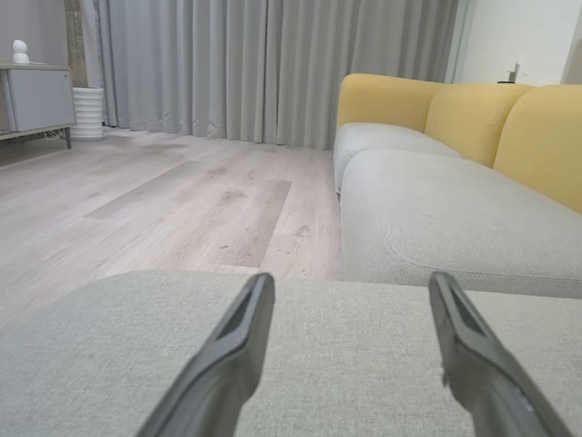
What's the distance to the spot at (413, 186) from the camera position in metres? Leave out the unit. 0.91
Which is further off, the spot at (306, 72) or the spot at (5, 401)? spot at (306, 72)
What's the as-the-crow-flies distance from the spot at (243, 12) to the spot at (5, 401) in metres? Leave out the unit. 3.63
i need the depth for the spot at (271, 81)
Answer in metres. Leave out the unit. 3.55
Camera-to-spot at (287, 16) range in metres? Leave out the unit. 3.38
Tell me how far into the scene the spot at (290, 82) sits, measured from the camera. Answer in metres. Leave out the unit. 3.54
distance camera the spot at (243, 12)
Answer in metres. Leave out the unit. 3.41
